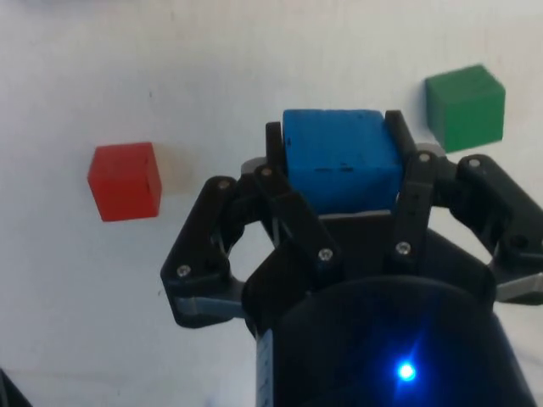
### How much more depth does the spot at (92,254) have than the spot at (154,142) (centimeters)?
7.9 centimeters

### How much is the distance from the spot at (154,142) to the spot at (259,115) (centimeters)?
9.8 centimeters

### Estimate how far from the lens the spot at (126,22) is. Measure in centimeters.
40.1 centimeters

